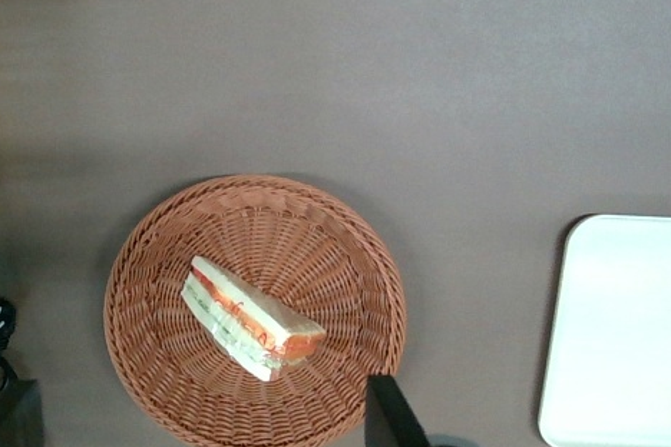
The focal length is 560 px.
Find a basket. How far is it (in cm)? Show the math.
Pixel: (144, 383)
Opposite edges: (171, 431), (337, 199)
Span in pixels = √((337 - 171)² + (431 - 199)²) = 285 px
Actual span ≈ 28.9 cm
Depth = focal length · actual span / span in pixels = 560 · 28.9 / 285 = 56.8 cm
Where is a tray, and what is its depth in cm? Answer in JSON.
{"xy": [644, 340], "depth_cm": 57.8}
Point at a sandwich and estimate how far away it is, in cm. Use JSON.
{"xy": [250, 315], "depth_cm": 49.2}
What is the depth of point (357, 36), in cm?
53.4
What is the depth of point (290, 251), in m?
0.565
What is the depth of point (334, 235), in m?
0.555
